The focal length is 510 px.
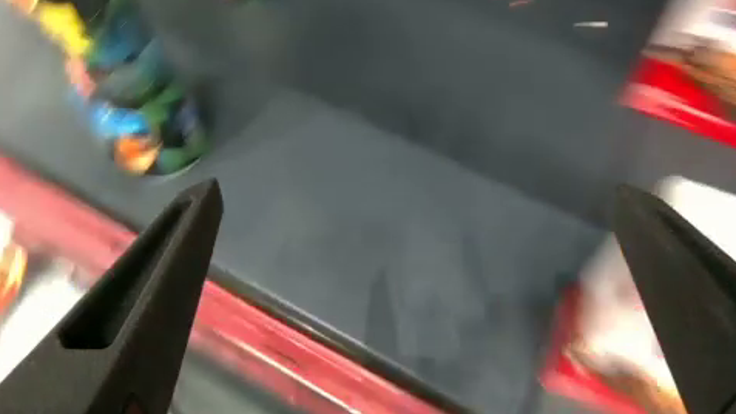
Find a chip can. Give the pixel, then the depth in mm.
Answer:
[124, 74], 260 mm

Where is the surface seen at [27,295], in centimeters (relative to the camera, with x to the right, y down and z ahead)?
(-20.1, 5.2, 30.1)

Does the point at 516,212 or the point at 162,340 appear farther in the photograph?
the point at 516,212

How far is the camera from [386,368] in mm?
278

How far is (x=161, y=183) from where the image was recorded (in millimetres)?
331

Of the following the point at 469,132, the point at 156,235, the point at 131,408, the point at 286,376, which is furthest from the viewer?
the point at 469,132

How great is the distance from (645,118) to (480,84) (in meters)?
0.119

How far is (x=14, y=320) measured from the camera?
0.295m

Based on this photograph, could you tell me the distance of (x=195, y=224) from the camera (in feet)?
0.342

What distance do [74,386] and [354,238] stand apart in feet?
0.807

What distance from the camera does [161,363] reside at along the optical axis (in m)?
0.089

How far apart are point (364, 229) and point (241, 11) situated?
215mm

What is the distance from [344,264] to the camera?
305 millimetres

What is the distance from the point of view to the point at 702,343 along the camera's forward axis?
0.280 feet

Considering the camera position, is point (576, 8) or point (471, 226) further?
point (576, 8)

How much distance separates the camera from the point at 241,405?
0.902 feet

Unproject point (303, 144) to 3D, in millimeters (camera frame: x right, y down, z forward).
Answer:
(-44, -43, 346)

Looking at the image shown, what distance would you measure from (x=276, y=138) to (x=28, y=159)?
0.165 metres
